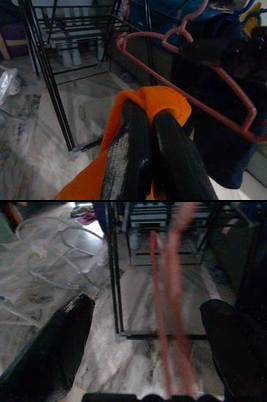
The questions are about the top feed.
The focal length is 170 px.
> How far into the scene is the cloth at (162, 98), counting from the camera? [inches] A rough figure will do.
Approximately 3 inches.
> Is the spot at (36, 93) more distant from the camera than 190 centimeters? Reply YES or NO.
NO
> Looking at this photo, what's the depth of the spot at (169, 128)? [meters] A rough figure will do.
I'd say 0.07 meters.
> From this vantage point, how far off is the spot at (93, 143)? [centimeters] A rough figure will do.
The spot at (93, 143) sits about 87 centimeters away.
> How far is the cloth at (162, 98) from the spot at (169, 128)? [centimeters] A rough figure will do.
That's roughly 2 centimeters.
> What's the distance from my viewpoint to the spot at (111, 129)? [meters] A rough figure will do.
Close to 0.11 meters.
